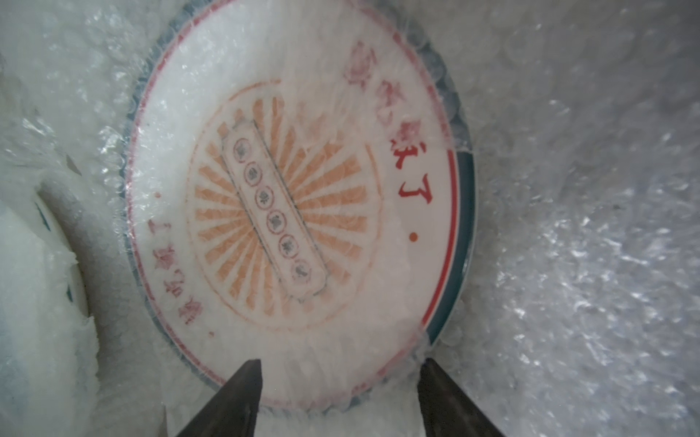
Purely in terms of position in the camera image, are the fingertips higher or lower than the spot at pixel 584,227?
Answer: lower
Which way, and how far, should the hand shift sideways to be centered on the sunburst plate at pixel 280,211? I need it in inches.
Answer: left: 1.2 inches
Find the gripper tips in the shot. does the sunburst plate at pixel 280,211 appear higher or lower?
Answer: higher
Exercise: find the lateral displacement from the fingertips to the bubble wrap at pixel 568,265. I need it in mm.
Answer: right: 72 millimeters
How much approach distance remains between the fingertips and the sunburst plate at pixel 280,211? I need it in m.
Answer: around 0.044 meters
